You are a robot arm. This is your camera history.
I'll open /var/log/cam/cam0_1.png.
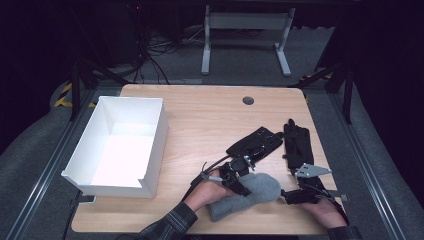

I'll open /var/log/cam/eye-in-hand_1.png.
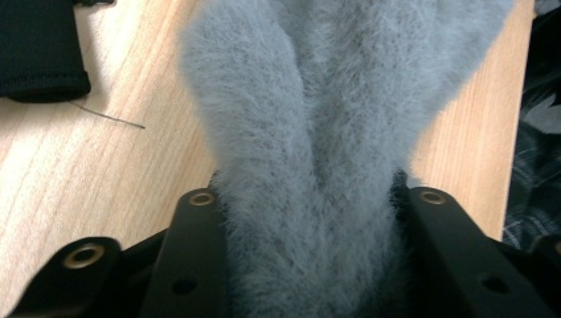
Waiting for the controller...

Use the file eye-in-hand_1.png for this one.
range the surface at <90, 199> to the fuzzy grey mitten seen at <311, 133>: 7.7 centimetres
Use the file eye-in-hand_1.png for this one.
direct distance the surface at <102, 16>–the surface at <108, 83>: 2.6 centimetres
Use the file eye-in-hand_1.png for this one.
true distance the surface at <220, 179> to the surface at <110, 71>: 6.0 centimetres
